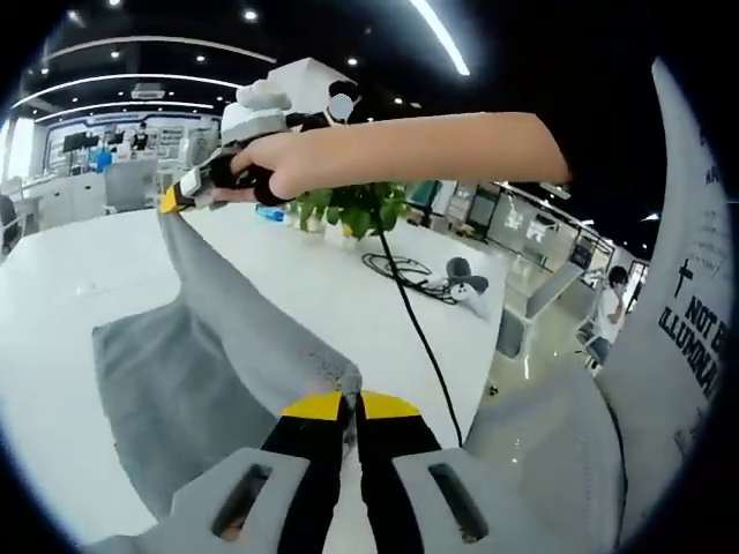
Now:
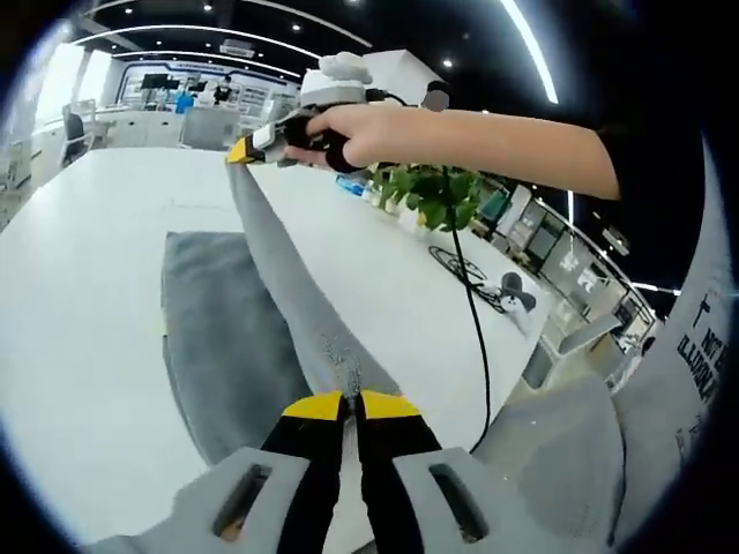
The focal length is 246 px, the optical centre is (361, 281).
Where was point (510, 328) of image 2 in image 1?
[467, 316]
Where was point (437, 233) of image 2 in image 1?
[367, 240]
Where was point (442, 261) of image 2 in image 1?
[378, 268]
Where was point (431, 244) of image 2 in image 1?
[364, 252]
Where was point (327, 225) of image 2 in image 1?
[247, 268]
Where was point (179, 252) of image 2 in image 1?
[106, 348]
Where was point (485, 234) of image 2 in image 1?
[422, 220]
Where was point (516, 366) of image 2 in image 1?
[483, 359]
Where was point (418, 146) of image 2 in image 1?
moved
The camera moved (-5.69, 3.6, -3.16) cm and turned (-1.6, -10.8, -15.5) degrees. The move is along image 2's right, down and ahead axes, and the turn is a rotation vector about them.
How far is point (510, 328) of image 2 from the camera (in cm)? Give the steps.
In image 1: (467, 316)
Lens distortion: too large to triangulate
Depth by eye ≈ 56.8 cm
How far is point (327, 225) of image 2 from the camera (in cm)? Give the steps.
In image 1: (247, 268)
Lens distortion: too large to triangulate
Depth by eye ≈ 57.2 cm
